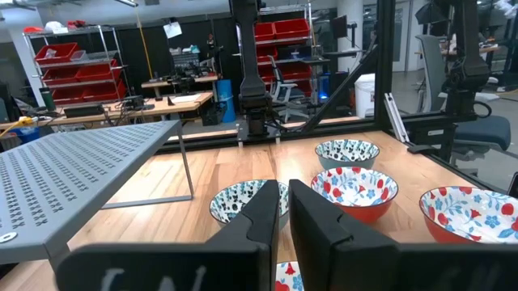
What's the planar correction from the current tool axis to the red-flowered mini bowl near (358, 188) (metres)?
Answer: right: 0.148 metres, then down: 0.152 metres
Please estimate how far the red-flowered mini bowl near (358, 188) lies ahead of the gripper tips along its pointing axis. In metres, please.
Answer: approx. 0.281 metres
